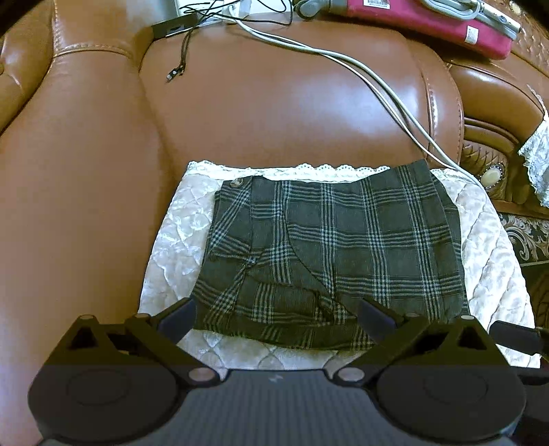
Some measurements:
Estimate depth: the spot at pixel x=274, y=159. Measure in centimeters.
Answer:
34.7 cm
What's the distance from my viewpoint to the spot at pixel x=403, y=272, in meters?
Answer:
0.230 m
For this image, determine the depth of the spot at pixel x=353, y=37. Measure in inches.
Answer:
12.2 in
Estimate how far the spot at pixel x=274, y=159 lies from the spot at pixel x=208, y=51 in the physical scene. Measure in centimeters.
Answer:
22.0 cm
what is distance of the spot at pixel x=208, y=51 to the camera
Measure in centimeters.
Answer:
31.8 cm
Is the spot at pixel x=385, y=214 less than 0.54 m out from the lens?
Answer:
yes
